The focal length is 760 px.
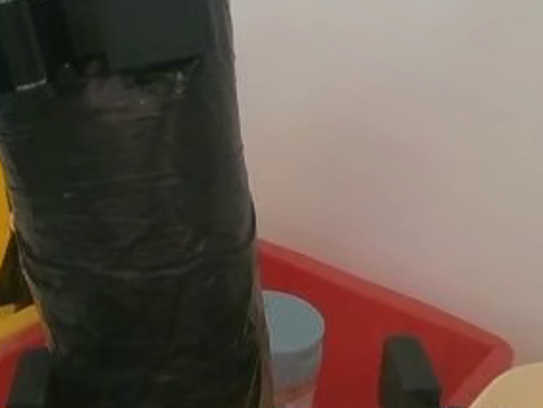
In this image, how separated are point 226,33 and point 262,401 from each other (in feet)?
0.248

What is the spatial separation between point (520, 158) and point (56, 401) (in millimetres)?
295

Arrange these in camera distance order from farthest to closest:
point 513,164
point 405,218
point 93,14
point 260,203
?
1. point 260,203
2. point 405,218
3. point 513,164
4. point 93,14

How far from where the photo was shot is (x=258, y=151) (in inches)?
18.87

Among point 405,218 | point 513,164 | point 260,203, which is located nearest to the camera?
point 513,164

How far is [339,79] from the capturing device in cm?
43.4

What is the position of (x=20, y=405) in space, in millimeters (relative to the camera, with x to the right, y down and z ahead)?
(-52, 42, 151)

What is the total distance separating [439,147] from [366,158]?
4.4 centimetres

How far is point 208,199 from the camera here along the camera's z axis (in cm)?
13.3

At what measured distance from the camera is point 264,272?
1.411 ft

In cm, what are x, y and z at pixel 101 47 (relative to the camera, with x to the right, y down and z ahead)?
(-2.6, -2.4, 11.5)

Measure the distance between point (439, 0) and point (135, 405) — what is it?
30.3cm

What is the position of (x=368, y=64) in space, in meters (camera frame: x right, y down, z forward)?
(0.052, -0.076, 0.422)

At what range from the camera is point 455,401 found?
0.327 m

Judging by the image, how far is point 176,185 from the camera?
128 mm

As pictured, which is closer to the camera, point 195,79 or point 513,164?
point 195,79

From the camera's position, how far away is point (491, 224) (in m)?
0.410

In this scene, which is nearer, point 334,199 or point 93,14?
point 93,14

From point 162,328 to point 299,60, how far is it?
1.073 ft

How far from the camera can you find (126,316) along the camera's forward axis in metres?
0.135

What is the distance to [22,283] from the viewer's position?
425 mm

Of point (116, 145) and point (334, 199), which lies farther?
point (334, 199)

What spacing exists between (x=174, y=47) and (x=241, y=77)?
14.12 inches
